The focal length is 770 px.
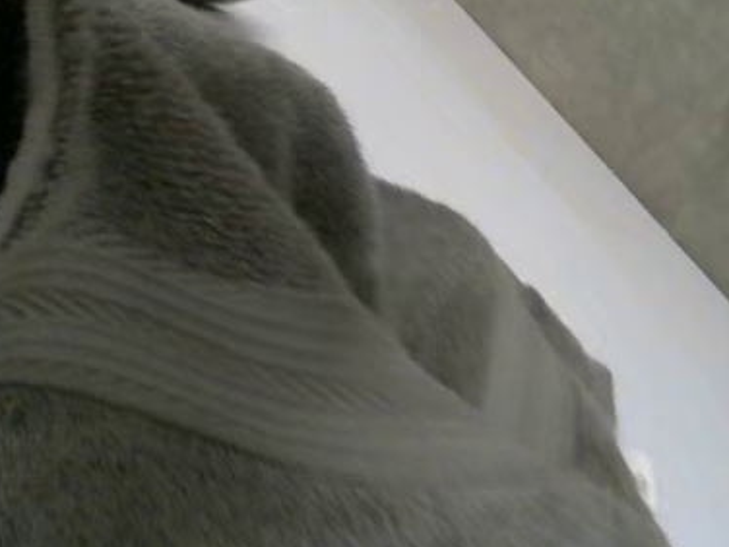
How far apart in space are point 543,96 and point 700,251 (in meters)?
0.204

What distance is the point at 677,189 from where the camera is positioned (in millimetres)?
690

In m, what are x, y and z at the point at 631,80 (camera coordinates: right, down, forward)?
(0.242, -0.177, 0.707)

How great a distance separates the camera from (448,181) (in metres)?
0.469

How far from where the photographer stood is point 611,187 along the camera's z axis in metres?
0.689

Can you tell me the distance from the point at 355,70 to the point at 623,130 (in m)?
0.333

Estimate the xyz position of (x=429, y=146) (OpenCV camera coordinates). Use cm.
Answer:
(4.0, -8.0, 48.2)

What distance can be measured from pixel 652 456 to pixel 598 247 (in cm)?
18.0

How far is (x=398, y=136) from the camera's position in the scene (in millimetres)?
463

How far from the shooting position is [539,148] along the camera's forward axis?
0.631 meters

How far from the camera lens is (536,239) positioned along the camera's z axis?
0.495 meters

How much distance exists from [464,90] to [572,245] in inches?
6.20

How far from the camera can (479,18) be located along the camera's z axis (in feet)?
2.603

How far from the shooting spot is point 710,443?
1.561ft

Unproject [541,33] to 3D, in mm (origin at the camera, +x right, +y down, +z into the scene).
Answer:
(175, -238, 755)

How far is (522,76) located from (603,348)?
0.380 m

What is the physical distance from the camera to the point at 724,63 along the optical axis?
658 mm
